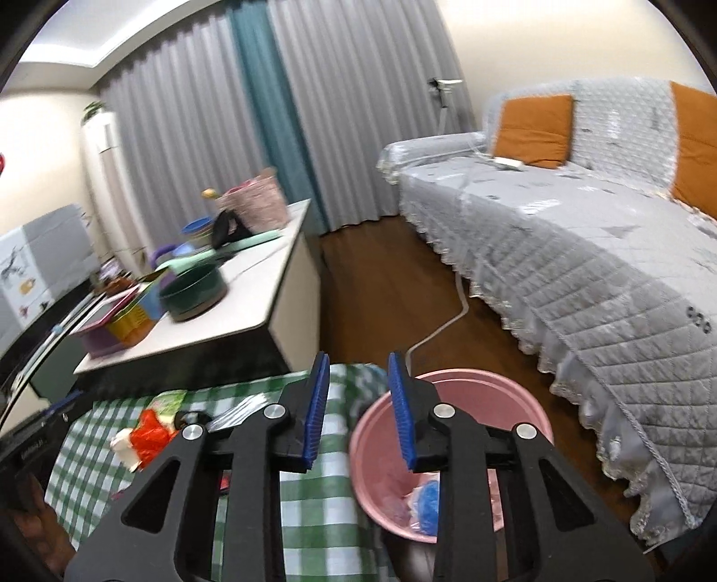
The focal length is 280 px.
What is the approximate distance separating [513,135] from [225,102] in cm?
202.0

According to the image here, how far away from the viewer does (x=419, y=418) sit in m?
0.075

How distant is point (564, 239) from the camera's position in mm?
389

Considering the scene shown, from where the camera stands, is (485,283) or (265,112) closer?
(485,283)

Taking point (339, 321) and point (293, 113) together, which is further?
point (293, 113)

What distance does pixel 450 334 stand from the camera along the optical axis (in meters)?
0.857

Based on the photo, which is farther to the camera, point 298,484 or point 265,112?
point 265,112

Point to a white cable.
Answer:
[444,327]

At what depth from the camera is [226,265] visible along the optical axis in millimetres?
683

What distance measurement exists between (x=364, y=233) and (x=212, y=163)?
136.6cm

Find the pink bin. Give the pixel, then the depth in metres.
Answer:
(379, 455), 0.346 metres

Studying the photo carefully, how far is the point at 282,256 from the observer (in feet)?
1.981

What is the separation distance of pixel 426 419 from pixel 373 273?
1328 mm

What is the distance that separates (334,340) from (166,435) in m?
0.753

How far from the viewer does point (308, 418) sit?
0.248 ft

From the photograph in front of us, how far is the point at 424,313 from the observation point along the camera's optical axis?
99.3 cm

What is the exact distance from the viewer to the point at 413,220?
1456 millimetres

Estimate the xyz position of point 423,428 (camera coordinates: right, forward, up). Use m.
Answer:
(0.019, 0.071, -0.039)

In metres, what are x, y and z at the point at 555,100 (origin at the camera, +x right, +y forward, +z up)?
(0.882, 0.750, 0.863)
